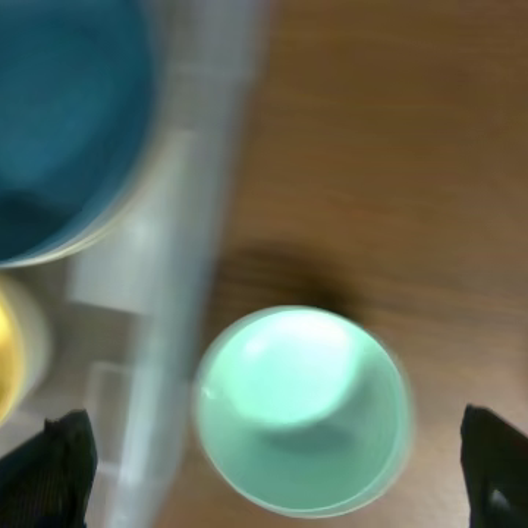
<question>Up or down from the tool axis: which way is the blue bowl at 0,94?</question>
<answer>up</answer>
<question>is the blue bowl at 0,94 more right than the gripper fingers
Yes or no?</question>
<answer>no</answer>
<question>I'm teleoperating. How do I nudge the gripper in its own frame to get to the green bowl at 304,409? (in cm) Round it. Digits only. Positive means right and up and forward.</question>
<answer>2, -15, 17</answer>
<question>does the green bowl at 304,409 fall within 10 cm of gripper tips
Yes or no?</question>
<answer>no</answer>
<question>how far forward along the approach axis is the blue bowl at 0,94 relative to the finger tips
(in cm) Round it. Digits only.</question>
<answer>26</answer>
